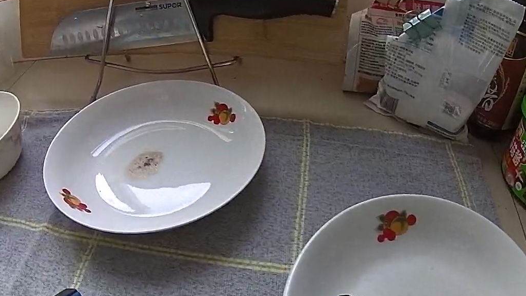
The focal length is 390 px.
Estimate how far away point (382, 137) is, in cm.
33.1
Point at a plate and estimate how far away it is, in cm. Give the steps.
Pixel: (154, 156)
Edges: (44, 183), (264, 130)
Apparent span = sqrt((264 - 44)^2 + (183 - 130)^2) = 226 px
True span: about 18.1 cm
Distance = focal length * true span / apparent span = 390 * 18.1 / 226 = 31.2 cm
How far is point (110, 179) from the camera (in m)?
0.32
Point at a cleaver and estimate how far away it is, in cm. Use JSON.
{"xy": [157, 21], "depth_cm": 33.8}
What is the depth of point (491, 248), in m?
0.21
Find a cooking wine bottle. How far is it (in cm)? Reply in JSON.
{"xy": [497, 109], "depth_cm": 29.0}
